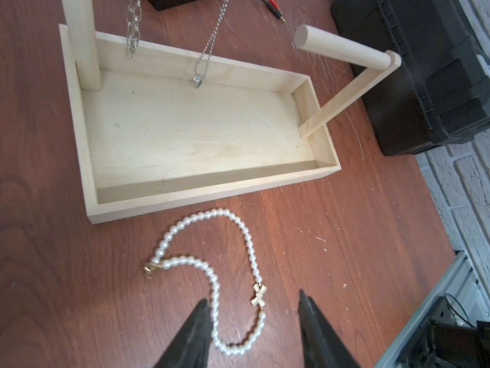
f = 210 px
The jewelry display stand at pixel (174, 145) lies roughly 18.4 centimetres from the fingertips.
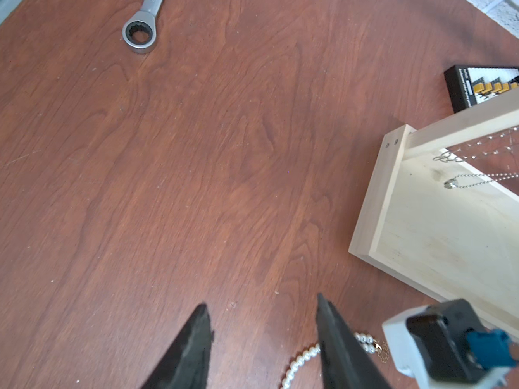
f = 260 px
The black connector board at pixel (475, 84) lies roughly 44.4 centimetres from the fingertips.
